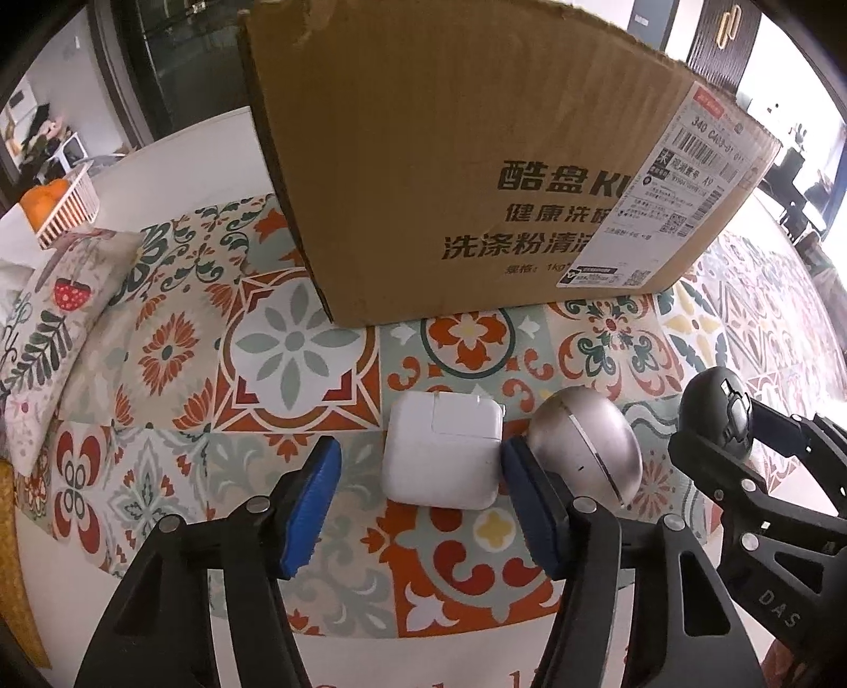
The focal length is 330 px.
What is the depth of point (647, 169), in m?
0.084
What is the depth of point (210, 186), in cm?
23.3
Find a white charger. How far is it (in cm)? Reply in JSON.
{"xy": [442, 455], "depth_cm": 10.3}
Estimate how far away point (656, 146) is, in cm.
7.3
